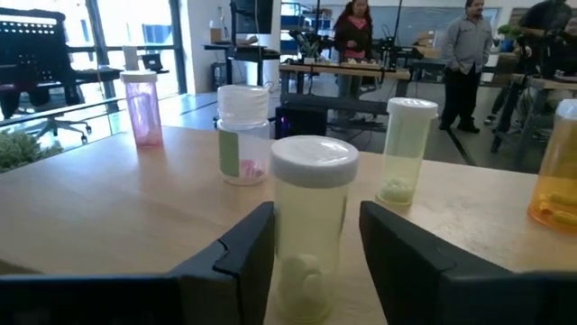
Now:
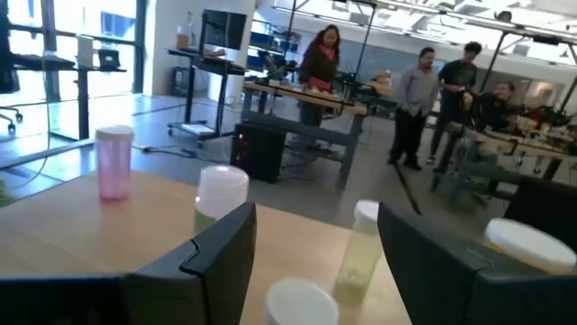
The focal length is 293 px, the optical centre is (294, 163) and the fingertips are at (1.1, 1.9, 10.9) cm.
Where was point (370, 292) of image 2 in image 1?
[415, 201]
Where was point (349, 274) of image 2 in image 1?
[390, 183]
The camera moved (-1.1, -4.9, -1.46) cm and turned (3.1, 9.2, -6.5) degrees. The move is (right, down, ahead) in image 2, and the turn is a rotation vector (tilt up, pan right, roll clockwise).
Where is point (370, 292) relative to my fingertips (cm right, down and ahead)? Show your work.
Same point in image 1: (415, 201)
Lens distortion: small
Without the rotation = (415, 201) rotated by (-3.1, -9.2, 6.5) degrees = (358, 225)
Disparity in y = 225 - 292 = -67 px
Pixels from centre = 225 - 163 = 62 px
Depth = (focal length * move down - pixels from centre * move ahead) / disparity = (293 * (-4.9) - 62 * (-1.46)) / (-67) = (-1435.7 - (-90.52)) / (-67) = -1345.18 / (-67) = 20.1 cm
Right of the camera = (x - centre x) * depth / focal length = (370 - 294) * 20.1 / 293 = 5.2 cm
Down from the camera = (y - centre y) * depth / focal length = (292 - 163) * 20.1 / 293 = 8.8 cm
Offset = (right, down, depth) - fingertips = (5.2, 8.8, 20.1) - (1.1, 1.9, 10.9) = (4.1, 6.9, 9.2) cm
Between the fingers? no
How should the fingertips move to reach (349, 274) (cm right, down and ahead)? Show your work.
Same point in image 1: (390, 183)
Lens distortion: small
Without the rotation = (390, 183) rotated by (-3.1, -9.2, 6.5) degrees = (337, 206)
Disparity in y = 206 - 274 = -68 px
Pixels from centre = 206 - 163 = 43 px
Depth = (focal length * move down - pixels from centre * move ahead) / disparity = (293 * (-4.9) - 43 * (-1.46)) / (-68) = (-1435.7 - (-62.78)) / (-68) = -1372.92 / (-68) = 20.2 cm
Right of the camera = (x - centre x) * depth / focal length = (349 - 294) * 20.2 / 293 = 3.8 cm
Down from the camera = (y - centre y) * depth / focal length = (274 - 163) * 20.2 / 293 = 7.7 cm
Offset = (right, down, depth) - fingertips = (3.8, 7.7, 20.2) - (1.1, 1.9, 10.9) = (2.7, 5.8, 9.3) cm
Between the fingers? no
